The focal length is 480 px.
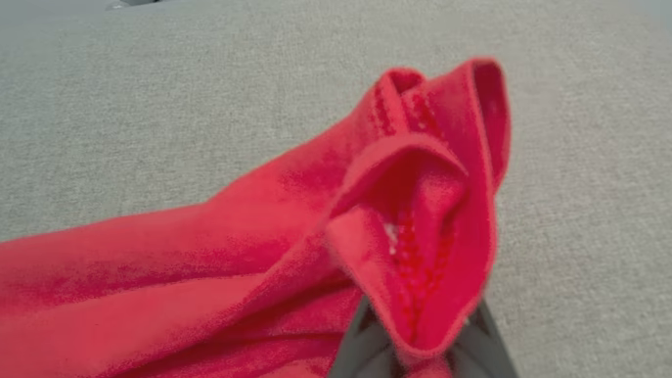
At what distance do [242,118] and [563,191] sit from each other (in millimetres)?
157

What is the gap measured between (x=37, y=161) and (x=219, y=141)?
8.3 cm

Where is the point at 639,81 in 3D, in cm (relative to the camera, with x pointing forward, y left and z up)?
(24.0, -16.4, 6.0)

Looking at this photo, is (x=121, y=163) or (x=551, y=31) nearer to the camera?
(x=121, y=163)

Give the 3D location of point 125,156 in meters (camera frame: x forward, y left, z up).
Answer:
(0.241, 0.094, 0.014)

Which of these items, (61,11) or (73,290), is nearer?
(73,290)

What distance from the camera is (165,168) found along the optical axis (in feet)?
0.758

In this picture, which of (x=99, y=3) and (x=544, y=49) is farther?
(x=99, y=3)

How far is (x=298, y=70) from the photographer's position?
0.908 ft

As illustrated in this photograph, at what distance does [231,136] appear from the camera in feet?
0.792

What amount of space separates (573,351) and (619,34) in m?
0.223

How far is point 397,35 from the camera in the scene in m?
0.294

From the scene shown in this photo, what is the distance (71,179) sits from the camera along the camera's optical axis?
0.234 meters

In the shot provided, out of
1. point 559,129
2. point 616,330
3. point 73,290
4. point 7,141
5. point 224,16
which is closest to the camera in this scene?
point 616,330

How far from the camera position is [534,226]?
7.12 inches

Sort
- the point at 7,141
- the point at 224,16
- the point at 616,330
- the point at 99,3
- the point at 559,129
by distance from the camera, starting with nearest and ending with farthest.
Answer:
the point at 616,330 < the point at 559,129 < the point at 7,141 < the point at 224,16 < the point at 99,3

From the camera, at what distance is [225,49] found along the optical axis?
30.3 centimetres

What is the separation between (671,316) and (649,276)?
1.7cm

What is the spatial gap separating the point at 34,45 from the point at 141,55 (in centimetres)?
8.5

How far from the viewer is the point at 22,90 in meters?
0.300

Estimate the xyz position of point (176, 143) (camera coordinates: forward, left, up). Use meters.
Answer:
(0.243, 0.073, 0.021)

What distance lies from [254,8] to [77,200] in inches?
7.27

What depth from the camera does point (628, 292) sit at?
15.4 cm
